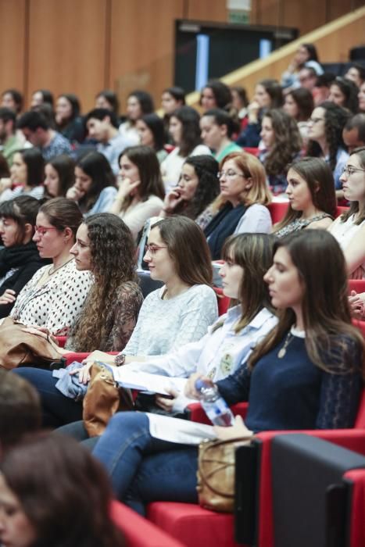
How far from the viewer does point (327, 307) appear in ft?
12.2

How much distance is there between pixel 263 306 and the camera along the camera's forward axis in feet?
14.3

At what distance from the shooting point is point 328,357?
363cm

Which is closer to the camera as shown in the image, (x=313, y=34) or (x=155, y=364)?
(x=155, y=364)

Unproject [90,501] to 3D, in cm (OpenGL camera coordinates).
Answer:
(-15, -38, -229)

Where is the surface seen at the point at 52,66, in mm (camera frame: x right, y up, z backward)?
(-1661, 2646, -17467)

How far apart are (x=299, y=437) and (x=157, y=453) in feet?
1.76

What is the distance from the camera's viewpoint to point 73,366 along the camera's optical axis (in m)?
4.88

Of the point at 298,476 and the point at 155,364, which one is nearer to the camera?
the point at 298,476

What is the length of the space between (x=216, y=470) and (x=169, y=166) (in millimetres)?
6156

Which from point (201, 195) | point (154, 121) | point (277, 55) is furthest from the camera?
point (277, 55)

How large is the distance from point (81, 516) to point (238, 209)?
4865mm

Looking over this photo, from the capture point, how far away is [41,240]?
19.9 feet

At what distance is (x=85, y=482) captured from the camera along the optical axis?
2315 millimetres

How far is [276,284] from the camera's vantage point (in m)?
3.74

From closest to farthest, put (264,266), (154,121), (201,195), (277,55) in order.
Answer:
(264,266)
(201,195)
(154,121)
(277,55)

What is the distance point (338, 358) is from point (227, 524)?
530 millimetres

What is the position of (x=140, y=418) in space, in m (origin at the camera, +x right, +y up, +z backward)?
(-0.12, -0.41, -3.81)

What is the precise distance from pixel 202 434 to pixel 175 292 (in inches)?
48.2

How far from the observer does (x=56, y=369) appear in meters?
5.09

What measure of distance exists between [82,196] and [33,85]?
9314 millimetres

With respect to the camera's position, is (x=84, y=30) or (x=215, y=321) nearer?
(x=215, y=321)

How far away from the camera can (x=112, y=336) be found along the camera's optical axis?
5368 millimetres
